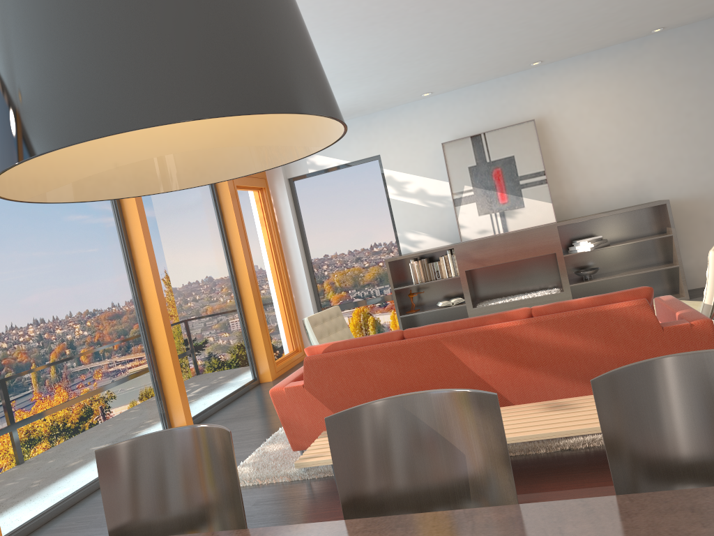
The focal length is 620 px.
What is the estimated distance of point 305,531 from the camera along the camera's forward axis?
1.61 m

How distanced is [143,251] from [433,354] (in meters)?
3.30

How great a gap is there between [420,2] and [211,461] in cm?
402

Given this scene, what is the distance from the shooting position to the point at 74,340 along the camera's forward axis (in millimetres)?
4922

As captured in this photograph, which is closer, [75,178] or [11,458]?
[75,178]

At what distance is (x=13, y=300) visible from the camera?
4.44 m

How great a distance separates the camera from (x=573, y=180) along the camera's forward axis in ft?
25.9

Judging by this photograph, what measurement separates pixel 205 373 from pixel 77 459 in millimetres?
2009

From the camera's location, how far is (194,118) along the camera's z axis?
2.50 ft

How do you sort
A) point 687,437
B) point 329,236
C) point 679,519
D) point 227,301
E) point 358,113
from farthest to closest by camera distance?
point 329,236 > point 358,113 > point 227,301 > point 687,437 > point 679,519

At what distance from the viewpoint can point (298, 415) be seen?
3954mm

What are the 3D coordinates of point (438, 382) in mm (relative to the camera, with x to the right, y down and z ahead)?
(483, 714, 3675)

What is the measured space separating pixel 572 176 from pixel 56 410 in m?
6.37

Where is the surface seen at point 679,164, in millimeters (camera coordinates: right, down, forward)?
(3942, -1200, 7559)

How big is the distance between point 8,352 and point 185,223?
9.24 feet

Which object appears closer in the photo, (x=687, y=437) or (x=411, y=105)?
(x=687, y=437)

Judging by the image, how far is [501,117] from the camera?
318 inches

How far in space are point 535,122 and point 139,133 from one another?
24.3ft

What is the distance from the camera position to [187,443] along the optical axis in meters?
1.95

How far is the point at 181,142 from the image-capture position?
1.28 meters

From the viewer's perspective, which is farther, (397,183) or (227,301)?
(397,183)

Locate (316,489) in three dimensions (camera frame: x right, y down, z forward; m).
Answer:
(-0.25, 1.40, 3.81)

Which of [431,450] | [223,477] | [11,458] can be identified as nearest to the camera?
[431,450]
